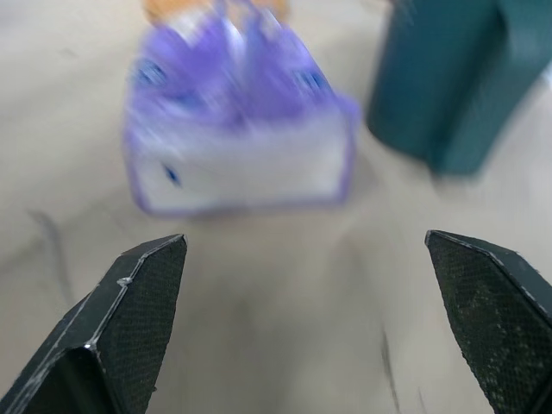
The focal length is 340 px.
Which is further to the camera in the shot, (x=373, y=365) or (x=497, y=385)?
(x=373, y=365)

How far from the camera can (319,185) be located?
5.93 inches

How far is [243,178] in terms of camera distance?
142mm

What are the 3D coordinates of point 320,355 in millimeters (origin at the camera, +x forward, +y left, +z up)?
(117, -17, -52)

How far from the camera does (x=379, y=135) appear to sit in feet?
0.620

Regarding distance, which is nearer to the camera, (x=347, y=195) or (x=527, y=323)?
(x=527, y=323)

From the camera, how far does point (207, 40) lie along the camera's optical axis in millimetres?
159

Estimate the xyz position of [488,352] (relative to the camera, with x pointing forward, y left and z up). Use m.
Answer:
(0.072, -0.046, -0.031)

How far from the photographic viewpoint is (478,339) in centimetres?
7.5

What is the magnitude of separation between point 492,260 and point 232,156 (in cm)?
9.4

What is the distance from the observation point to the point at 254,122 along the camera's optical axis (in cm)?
13.3

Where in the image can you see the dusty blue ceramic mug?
(461, 73)

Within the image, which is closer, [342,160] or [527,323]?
[527,323]

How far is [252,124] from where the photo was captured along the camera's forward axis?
13.3 cm

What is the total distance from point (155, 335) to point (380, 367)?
0.259 ft

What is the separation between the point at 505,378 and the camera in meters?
0.066

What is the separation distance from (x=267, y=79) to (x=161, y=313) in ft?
0.330

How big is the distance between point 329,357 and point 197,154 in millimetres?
89

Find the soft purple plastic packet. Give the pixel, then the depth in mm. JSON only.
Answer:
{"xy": [236, 129], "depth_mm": 132}
